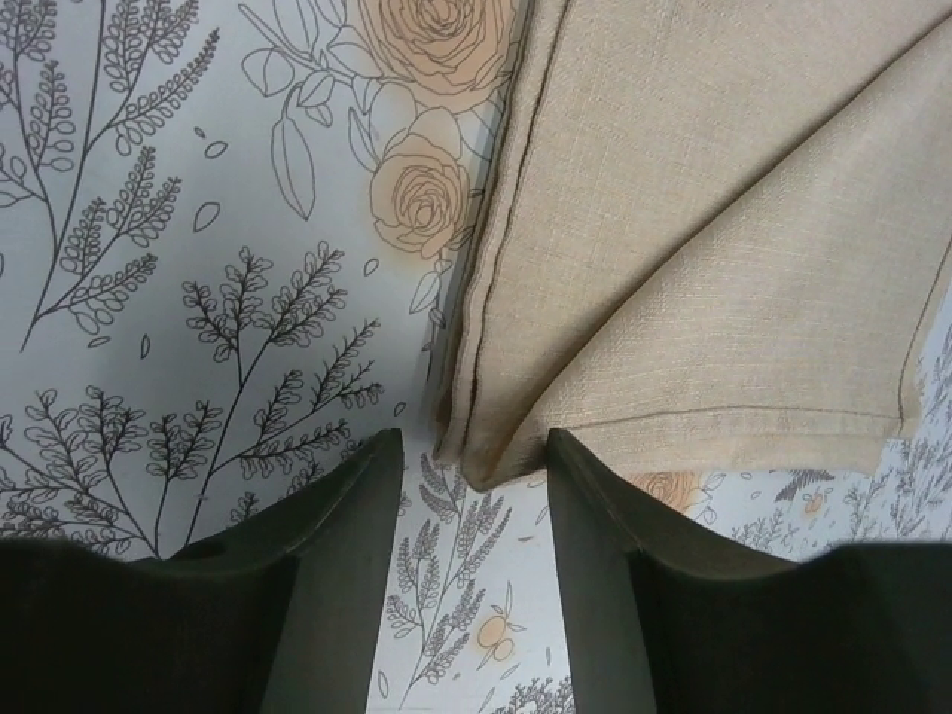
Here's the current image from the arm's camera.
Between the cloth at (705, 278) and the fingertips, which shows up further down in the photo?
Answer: In the photo, the fingertips appear further down.
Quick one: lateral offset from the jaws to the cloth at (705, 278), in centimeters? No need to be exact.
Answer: Looks like 7 centimeters to the right.
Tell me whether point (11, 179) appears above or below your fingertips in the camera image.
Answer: Point (11, 179) appears above the fingertips in the camera image.
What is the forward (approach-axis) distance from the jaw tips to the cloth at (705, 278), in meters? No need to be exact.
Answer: Close to 0.06 meters.
